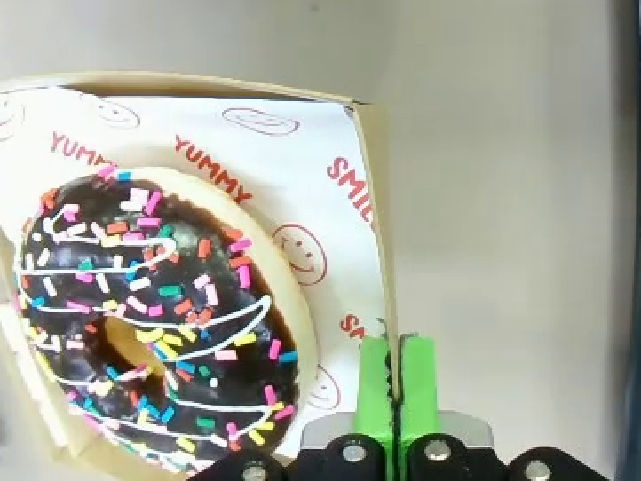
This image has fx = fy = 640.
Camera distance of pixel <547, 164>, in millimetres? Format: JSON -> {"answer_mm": 296}
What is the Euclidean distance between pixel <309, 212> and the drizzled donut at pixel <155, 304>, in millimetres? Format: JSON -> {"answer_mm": 42}
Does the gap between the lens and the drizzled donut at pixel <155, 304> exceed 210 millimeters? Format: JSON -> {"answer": false}
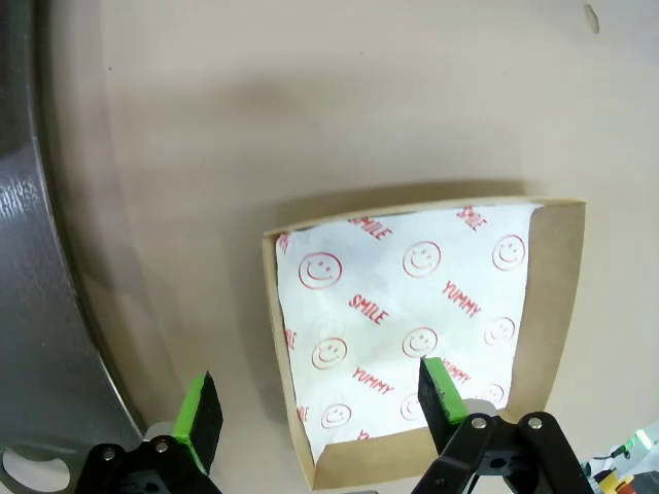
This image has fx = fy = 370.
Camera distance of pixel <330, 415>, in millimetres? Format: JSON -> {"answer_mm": 182}
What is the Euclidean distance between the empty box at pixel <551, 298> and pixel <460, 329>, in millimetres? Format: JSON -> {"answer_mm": 49}
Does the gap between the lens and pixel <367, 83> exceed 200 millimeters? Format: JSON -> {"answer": false}
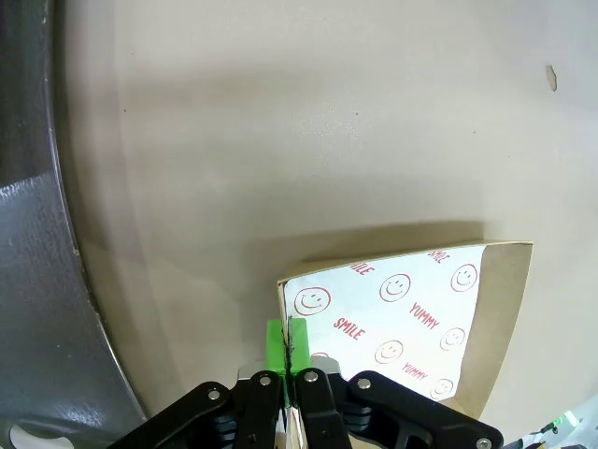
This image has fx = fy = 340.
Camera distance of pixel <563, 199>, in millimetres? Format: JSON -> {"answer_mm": 180}
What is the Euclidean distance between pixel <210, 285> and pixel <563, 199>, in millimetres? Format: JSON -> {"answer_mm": 234}
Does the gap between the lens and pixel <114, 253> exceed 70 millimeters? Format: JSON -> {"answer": true}
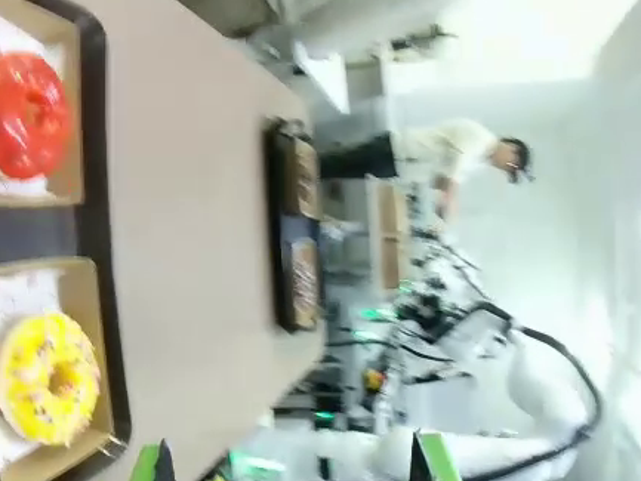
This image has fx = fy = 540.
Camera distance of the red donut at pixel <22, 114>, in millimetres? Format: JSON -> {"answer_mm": 313}
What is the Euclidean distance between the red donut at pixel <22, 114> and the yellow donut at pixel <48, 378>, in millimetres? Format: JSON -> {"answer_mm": 180}
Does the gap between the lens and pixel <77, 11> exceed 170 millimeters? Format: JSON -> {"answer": true}
